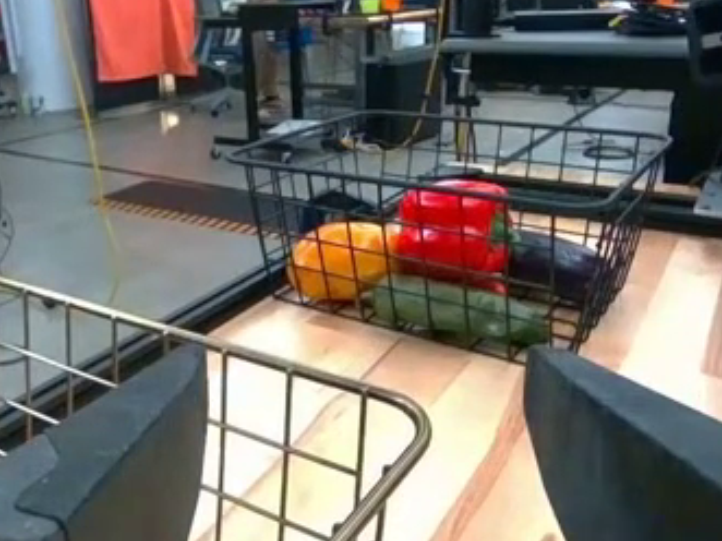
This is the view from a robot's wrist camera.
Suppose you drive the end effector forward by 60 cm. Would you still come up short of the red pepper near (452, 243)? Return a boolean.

False

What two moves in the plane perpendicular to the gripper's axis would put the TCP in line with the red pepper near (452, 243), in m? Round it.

Move 0.10 m right and 0.12 m down.

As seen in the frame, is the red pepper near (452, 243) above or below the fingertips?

The red pepper near (452, 243) appears above the fingertips in the frame.

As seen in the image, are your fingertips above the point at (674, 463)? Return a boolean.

True.

